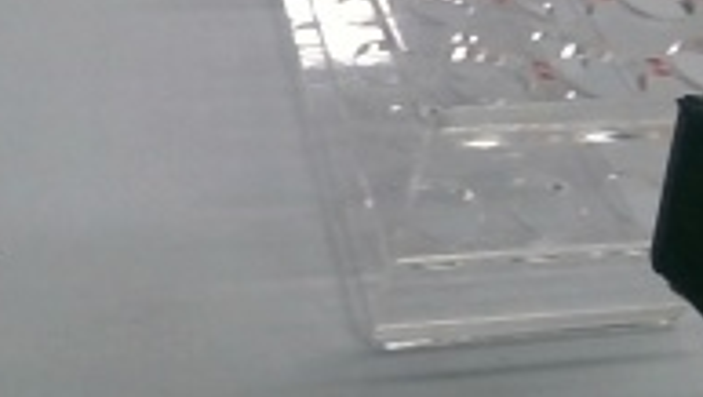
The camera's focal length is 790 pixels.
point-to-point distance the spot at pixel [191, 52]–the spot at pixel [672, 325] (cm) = 15.9
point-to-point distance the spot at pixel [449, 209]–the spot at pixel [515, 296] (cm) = 4.1
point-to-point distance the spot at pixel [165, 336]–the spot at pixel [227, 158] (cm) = 6.0
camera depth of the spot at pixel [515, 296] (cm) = 20.7
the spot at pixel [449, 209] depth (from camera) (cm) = 17.9
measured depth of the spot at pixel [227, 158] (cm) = 22.7
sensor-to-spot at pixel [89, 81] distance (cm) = 23.8
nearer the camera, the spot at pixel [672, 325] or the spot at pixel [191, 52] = spot at pixel [672, 325]
